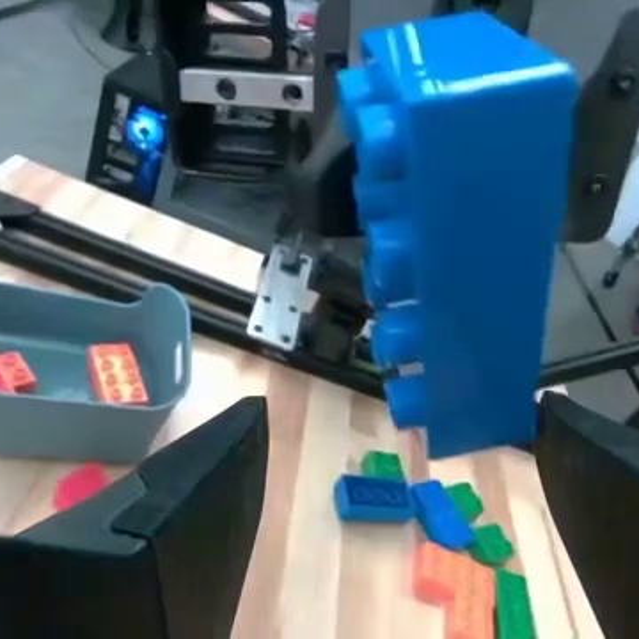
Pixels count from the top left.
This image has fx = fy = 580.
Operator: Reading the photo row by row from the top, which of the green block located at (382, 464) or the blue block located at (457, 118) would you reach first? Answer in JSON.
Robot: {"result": "the blue block"}
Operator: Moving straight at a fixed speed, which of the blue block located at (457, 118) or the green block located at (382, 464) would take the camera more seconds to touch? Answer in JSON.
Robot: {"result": "the green block"}
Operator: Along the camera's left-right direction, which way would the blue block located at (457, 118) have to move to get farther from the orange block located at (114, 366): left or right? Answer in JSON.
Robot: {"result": "right"}
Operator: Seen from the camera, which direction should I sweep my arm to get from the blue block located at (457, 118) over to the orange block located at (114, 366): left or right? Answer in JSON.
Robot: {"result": "left"}
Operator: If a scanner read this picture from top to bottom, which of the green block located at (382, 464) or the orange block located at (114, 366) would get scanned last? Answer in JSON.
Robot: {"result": "the green block"}
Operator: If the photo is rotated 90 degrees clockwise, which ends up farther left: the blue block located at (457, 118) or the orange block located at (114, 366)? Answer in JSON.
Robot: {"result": "the orange block"}
